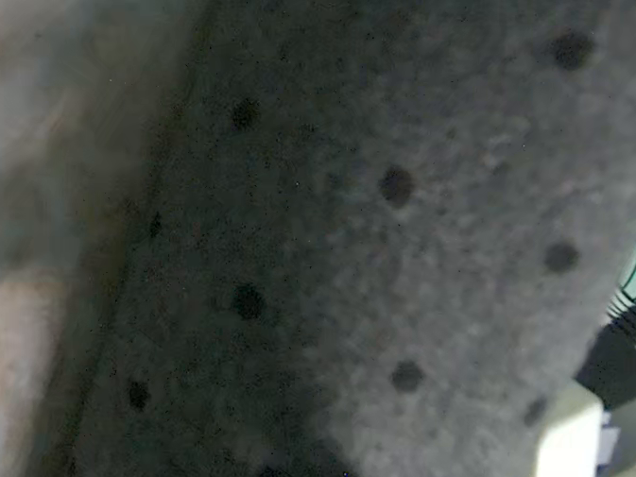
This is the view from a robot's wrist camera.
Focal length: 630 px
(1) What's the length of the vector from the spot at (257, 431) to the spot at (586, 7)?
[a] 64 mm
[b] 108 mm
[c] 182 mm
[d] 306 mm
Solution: [a]
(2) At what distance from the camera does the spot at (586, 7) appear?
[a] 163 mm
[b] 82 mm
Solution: [b]
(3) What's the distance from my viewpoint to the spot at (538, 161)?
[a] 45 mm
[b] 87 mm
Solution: [b]
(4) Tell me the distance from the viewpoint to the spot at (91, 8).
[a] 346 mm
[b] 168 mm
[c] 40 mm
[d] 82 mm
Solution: [d]
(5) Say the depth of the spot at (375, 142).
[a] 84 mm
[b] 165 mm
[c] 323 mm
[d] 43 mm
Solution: [a]
